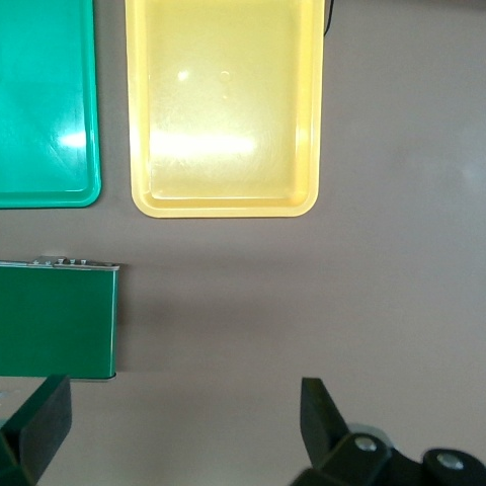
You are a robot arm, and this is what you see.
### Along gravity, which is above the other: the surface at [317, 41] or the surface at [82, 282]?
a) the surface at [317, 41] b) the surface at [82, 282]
b)

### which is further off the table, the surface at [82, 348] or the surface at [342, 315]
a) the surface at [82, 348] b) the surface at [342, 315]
a)

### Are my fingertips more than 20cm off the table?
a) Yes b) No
a)

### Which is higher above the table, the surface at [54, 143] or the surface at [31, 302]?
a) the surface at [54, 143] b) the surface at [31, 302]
b)

